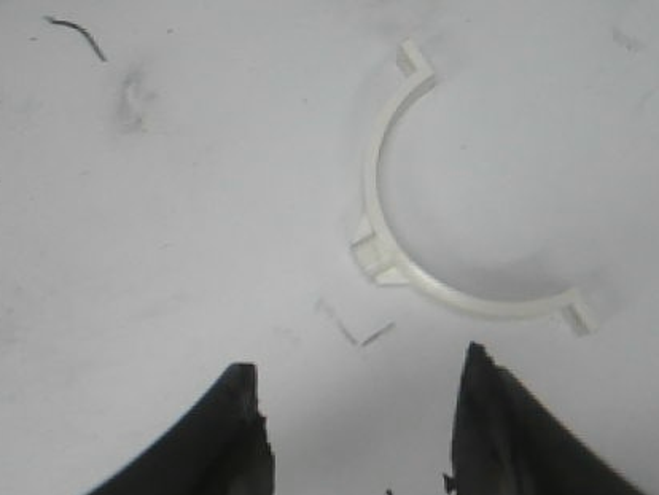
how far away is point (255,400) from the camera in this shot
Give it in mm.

116 mm

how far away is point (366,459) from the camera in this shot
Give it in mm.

329 mm

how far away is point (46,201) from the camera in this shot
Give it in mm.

353 mm

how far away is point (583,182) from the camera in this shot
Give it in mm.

347 mm

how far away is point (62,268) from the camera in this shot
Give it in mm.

347 mm

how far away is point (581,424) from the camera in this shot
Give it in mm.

328 mm

